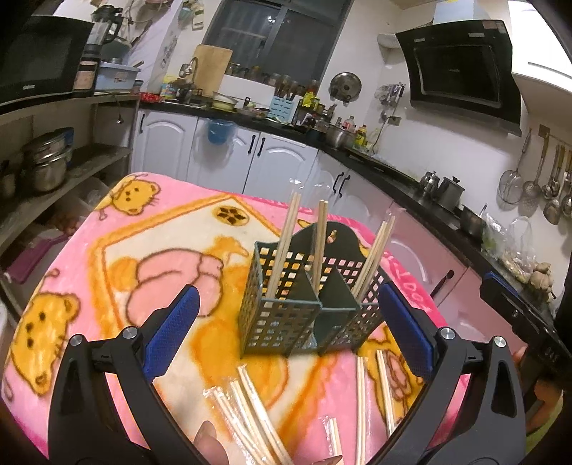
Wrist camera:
Camera distance of the tabletop @ (107, 258), in millimetres? No need to be exact. Spell it out.
Answer: Two hundred sixty-five millimetres.
Is the green utensil caddy @ (283, 322) out past 100 millimetres from the camera? True or false?
Answer: True.
what's the gap in depth from point (260, 253) to point (236, 132)
Measure in millimetres. No need to be exact. Spell it out.
Answer: One thousand four millimetres.
